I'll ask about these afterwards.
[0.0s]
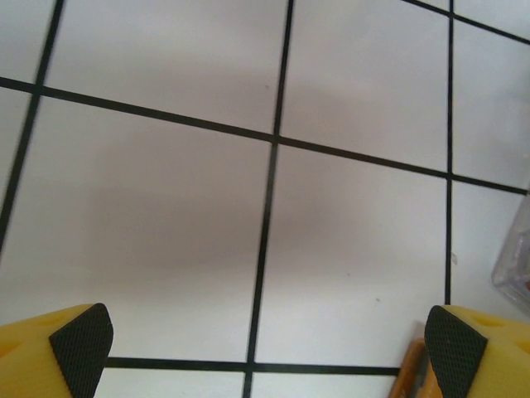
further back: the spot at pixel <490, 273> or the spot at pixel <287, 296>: the spot at pixel <490, 273>
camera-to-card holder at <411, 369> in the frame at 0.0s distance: 0.15 m
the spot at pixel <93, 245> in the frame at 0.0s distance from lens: 0.13 m
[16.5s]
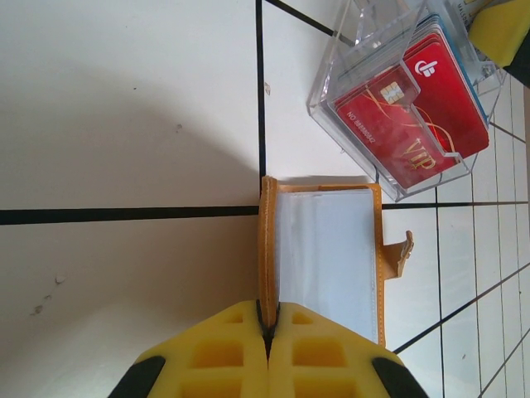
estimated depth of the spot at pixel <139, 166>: 0.11 m
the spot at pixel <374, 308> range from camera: 0.20 m
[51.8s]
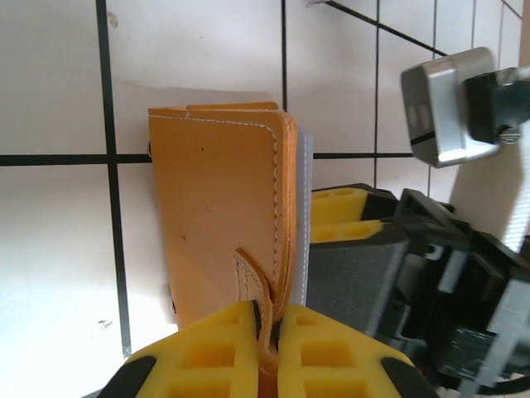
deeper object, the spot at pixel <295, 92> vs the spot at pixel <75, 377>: the spot at pixel <295, 92>
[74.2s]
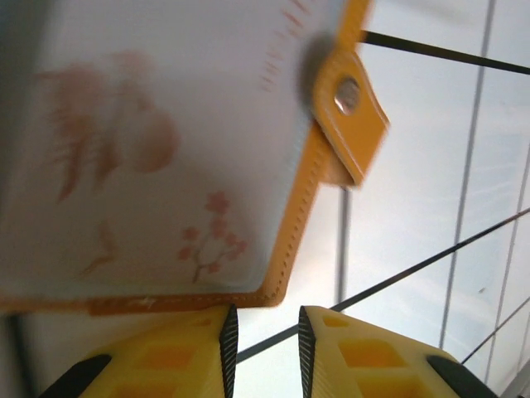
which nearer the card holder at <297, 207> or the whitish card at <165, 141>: the whitish card
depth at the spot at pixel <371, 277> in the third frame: 0.11 m
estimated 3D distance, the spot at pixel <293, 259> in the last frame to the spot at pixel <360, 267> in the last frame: 0.04 m
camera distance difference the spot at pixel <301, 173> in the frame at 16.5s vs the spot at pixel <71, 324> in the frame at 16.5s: 0.07 m
